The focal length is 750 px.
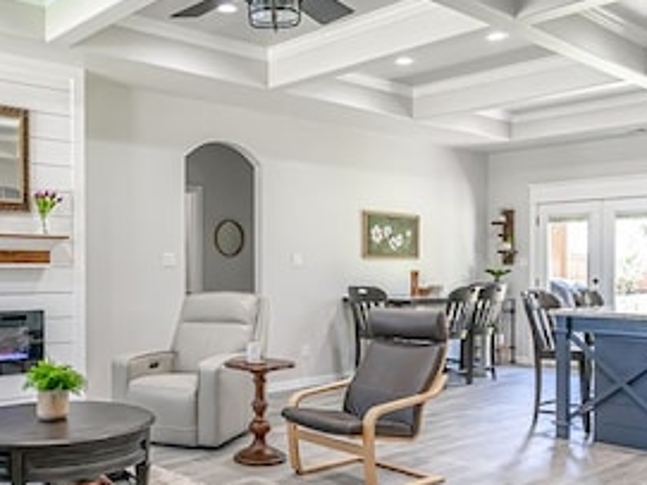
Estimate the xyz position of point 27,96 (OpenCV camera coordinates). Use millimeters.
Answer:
(-2126, -1037, 5284)

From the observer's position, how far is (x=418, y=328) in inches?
180

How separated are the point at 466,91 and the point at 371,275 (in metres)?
2.26

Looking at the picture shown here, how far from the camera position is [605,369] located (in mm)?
5244

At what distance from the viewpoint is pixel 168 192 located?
6.49m

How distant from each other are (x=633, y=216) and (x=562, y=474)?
499cm

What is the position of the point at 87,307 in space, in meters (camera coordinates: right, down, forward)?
(-1.89, 0.52, 5.81)

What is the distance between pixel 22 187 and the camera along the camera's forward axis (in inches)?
205

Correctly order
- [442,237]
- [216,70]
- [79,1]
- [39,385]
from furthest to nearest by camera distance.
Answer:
[442,237]
[216,70]
[79,1]
[39,385]

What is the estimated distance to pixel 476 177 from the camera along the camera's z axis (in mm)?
9915

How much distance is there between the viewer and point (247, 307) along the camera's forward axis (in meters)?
5.52

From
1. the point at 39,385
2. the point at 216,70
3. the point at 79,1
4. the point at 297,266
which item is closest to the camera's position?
the point at 39,385

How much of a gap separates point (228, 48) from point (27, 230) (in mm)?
2115

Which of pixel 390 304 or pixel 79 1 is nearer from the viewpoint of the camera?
pixel 79 1

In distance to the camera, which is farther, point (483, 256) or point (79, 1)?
point (483, 256)

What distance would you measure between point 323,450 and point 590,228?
17.7ft

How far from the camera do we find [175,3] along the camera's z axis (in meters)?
4.98

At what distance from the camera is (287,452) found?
4.84 m

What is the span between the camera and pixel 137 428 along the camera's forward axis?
352 cm

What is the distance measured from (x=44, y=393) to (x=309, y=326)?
4.34 m

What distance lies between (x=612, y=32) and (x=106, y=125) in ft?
12.9

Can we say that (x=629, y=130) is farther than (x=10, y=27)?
Yes

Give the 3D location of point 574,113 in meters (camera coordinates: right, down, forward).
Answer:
(2.68, -1.38, 8.32)
